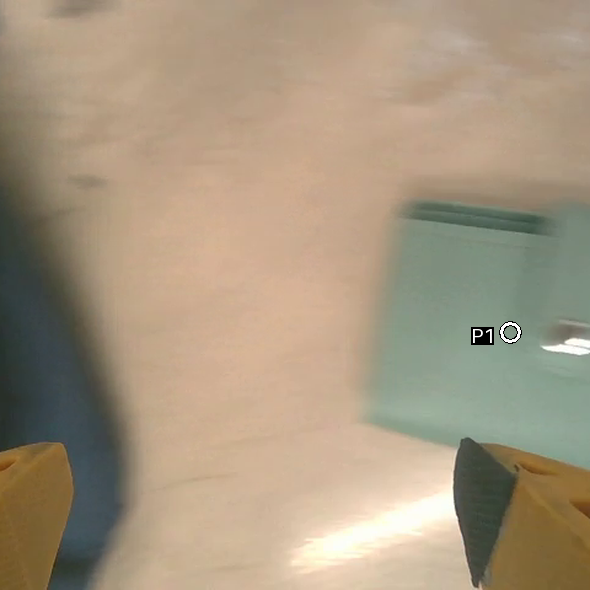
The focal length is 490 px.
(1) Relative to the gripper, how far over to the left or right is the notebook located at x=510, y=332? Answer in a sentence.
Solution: The lateral move that lines the hand up with the notebook located at x=510, y=332 is 81 mm to the right.
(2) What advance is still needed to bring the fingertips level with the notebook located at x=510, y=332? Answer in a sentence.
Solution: Only counting the approach direction, the notebook located at x=510, y=332 is forward of the fingertip plane by 68 mm.
